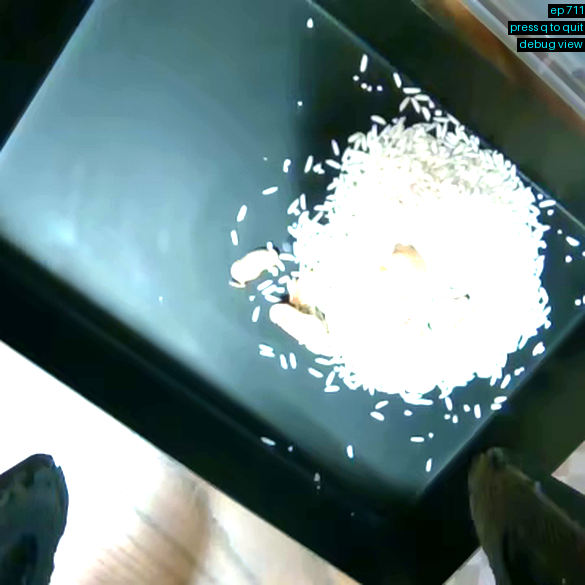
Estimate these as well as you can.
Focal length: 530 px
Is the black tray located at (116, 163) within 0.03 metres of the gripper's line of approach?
no
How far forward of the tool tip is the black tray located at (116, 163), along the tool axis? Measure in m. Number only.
0.157
